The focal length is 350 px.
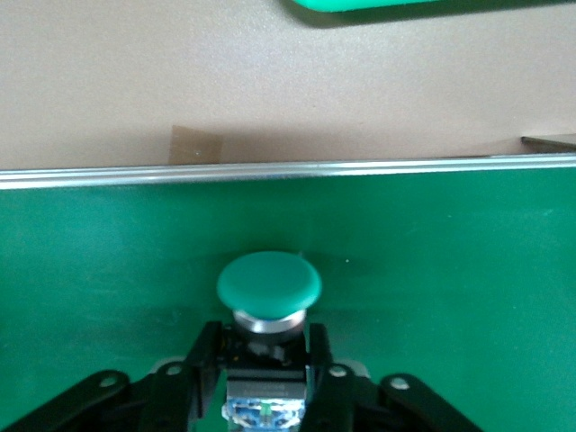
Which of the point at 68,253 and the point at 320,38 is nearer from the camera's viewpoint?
the point at 68,253

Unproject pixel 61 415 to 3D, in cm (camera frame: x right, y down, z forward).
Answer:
(-6.3, 5.4, 9.5)

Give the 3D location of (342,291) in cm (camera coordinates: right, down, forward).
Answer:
(2.3, 3.3, 15.3)

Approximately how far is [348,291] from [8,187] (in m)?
0.144

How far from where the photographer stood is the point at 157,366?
0.164m

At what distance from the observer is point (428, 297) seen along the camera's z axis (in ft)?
0.509

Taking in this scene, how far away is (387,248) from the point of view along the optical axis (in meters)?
0.147

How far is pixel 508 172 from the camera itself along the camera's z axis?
137mm

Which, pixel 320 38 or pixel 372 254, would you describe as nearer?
pixel 372 254

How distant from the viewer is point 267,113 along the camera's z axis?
0.194 m

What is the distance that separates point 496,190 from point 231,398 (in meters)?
0.132

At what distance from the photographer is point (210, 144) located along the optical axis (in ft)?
0.653

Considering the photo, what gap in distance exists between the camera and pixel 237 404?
132 millimetres

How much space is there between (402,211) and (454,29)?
0.364 feet

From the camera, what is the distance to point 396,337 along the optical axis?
0.531 feet

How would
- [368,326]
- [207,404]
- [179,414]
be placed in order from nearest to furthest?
[179,414] → [207,404] → [368,326]

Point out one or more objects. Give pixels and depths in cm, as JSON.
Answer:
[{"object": "green-capped push-button switch", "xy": [268, 286], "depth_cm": 13.6}]

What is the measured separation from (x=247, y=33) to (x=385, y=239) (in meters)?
0.127
